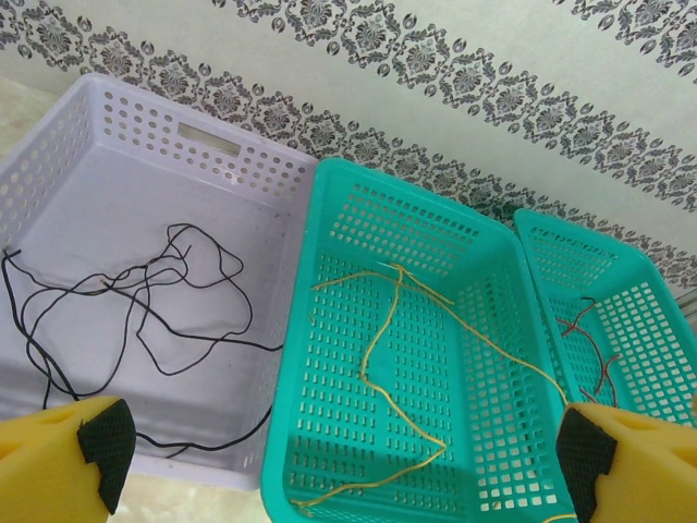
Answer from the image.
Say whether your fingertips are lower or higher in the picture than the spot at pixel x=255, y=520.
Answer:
In the picture, the fingertips appear higher than the spot at pixel x=255, y=520.
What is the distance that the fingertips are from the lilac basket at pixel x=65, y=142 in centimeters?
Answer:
Close to 43.5 cm.
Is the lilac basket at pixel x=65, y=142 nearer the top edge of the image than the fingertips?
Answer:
Yes.
